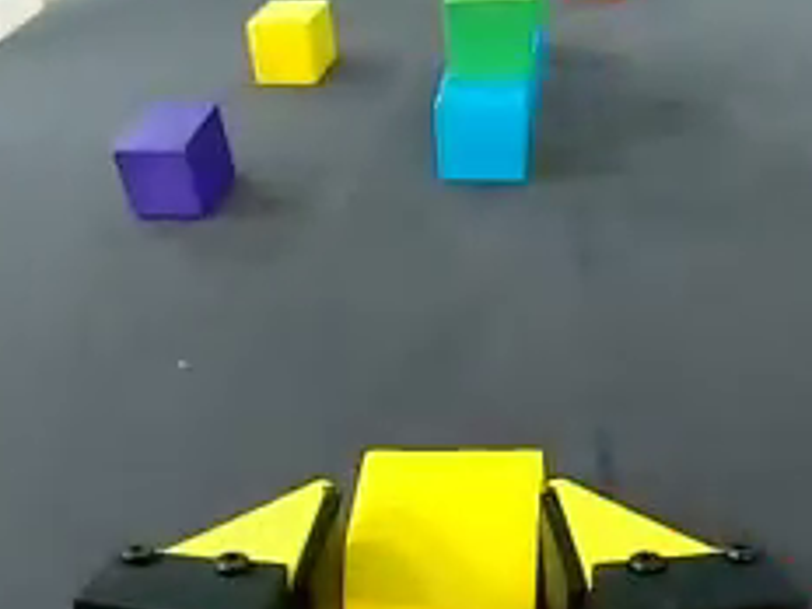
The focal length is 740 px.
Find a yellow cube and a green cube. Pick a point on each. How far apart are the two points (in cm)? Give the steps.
Yellow cube: at (292, 29), depth ≈ 31.0 cm
Green cube: at (495, 19), depth ≈ 23.7 cm
Difference in the image plane ≈ 8.7 cm
Depth difference = 31.0 - 23.7 = 7.3 cm
Straight-line distance = √(difference in the image plane² + depth difference²) = √(8.7² + 7.3²) = 11.4 cm
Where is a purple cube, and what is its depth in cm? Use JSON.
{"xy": [176, 162], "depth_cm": 23.0}
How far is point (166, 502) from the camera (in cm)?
15.5
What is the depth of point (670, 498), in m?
0.151
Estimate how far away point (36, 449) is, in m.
0.166
